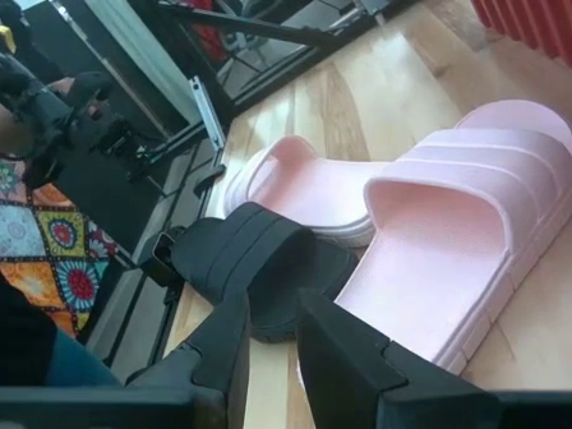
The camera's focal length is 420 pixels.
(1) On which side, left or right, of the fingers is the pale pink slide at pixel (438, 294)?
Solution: right
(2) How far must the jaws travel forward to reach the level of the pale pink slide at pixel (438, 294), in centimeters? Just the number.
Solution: 10.7
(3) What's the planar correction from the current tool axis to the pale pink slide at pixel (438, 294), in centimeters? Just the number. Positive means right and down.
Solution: (10.3, 5.7)
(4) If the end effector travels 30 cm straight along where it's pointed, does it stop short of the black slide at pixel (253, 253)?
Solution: no
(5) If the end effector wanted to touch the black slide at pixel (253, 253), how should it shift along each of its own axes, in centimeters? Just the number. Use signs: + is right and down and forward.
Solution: (0.4, 7.4, 20.1)
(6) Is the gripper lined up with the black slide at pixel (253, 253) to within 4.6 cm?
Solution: no
